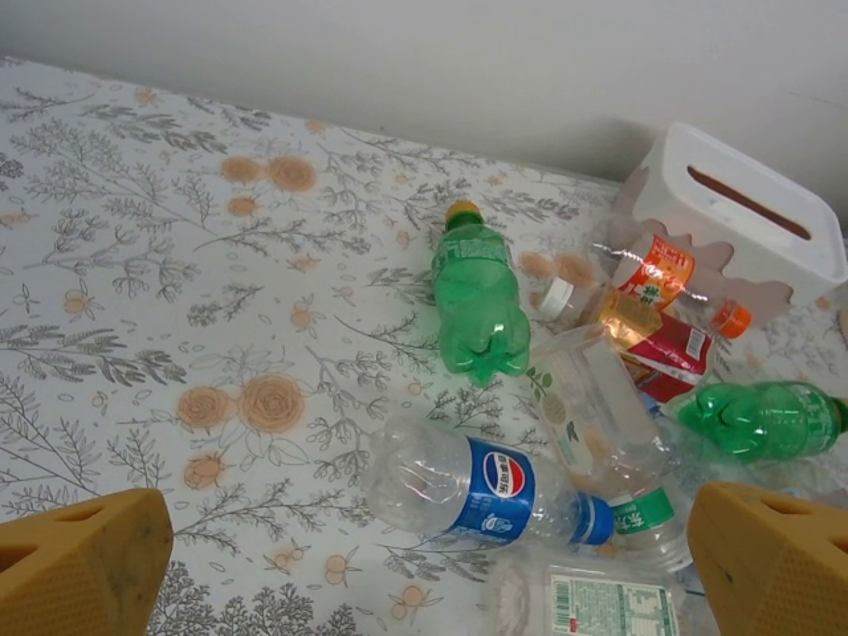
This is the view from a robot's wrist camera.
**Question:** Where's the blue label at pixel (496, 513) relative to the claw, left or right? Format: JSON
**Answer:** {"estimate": "right"}

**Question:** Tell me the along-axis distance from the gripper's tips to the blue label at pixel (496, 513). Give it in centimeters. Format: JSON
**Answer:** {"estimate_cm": 14.1}

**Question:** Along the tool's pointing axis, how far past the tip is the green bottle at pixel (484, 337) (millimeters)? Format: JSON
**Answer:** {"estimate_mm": 226}

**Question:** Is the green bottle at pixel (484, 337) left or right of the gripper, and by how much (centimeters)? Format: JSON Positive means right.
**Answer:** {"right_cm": 3.7}

